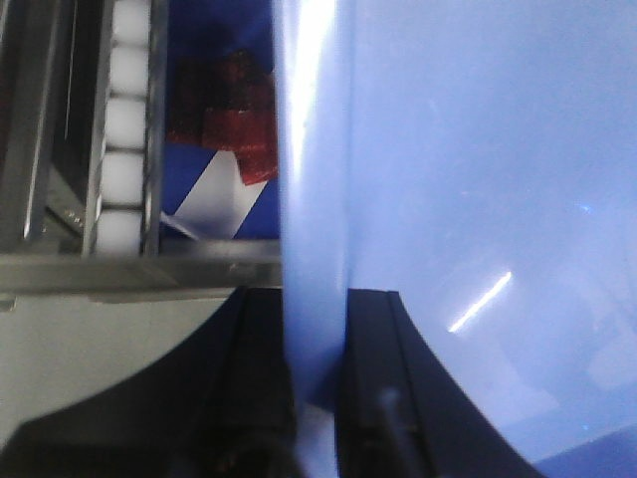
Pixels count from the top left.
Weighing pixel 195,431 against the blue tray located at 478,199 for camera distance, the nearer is pixel 195,431.
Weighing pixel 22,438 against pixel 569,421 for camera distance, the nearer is pixel 22,438.
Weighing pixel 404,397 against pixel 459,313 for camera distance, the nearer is pixel 404,397.
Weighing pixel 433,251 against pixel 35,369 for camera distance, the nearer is pixel 433,251.
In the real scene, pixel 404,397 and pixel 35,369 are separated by 1066 millimetres, point to point.
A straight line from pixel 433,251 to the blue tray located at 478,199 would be 23 millimetres long.
